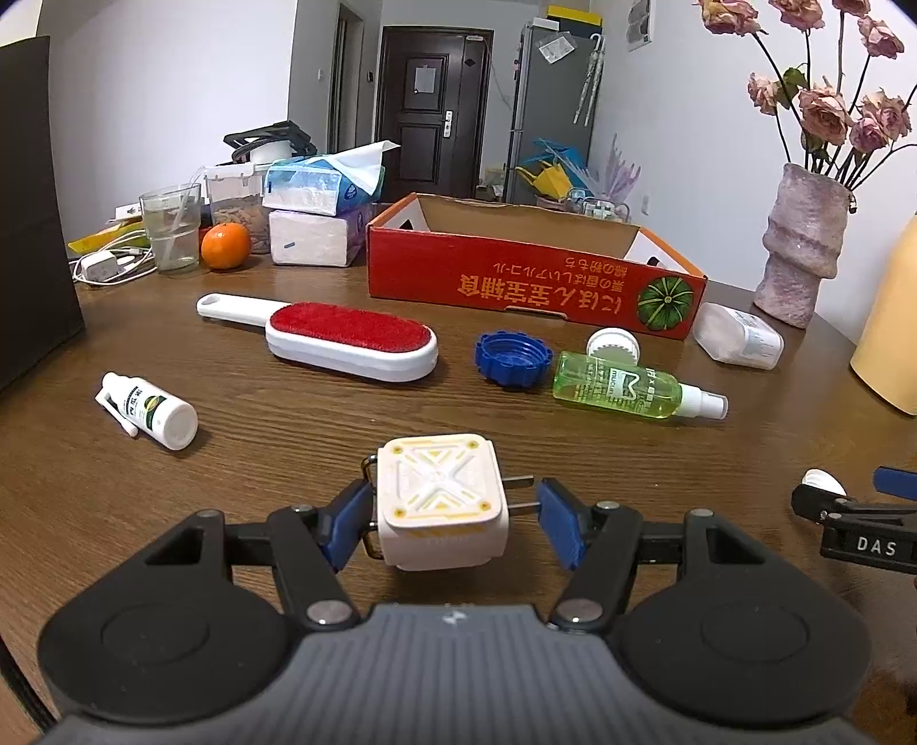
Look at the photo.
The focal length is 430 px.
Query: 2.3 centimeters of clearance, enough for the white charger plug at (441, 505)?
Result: no
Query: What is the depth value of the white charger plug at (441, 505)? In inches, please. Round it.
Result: Estimated at 5 inches.
